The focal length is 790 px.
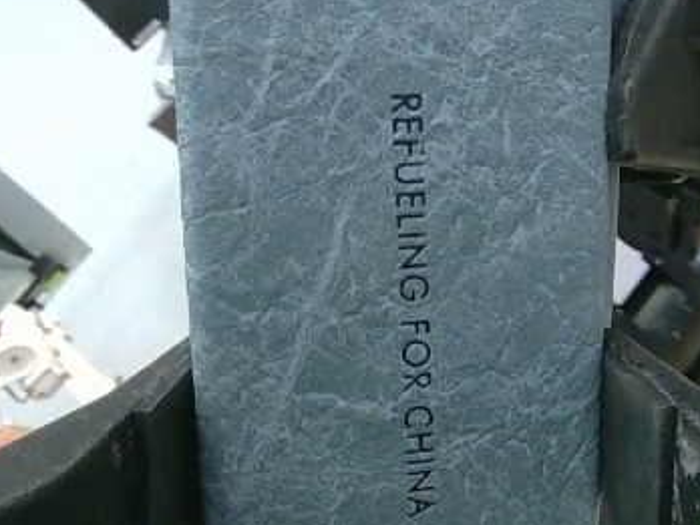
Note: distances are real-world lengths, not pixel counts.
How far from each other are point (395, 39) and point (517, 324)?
0.158 ft

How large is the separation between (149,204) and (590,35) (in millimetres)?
2772

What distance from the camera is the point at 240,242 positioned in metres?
0.120

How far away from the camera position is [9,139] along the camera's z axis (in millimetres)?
2684

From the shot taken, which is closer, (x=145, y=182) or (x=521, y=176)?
(x=521, y=176)

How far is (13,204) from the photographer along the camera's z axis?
2739mm

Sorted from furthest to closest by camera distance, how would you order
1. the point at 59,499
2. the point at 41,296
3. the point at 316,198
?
the point at 41,296 > the point at 316,198 > the point at 59,499

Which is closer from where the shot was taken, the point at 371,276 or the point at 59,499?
the point at 59,499

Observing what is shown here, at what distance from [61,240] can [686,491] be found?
2838mm

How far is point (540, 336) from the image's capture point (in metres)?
0.125

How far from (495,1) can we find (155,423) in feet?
0.252

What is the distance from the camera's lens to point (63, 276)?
2709 millimetres

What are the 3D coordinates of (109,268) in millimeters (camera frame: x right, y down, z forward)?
(-792, 19, 2681)

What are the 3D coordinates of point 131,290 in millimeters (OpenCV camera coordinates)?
(-721, 93, 2685)

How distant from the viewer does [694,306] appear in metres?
0.469

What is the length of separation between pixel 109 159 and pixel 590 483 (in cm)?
281.7

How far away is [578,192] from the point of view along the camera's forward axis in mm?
121

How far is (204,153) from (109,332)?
2629 millimetres

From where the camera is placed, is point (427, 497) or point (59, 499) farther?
point (427, 497)

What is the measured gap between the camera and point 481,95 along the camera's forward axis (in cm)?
11.8

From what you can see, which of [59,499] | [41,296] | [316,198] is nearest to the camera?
[59,499]

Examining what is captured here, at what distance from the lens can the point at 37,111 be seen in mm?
2740

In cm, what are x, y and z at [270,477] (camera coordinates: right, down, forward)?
(-1.2, 3.4, 12.5)
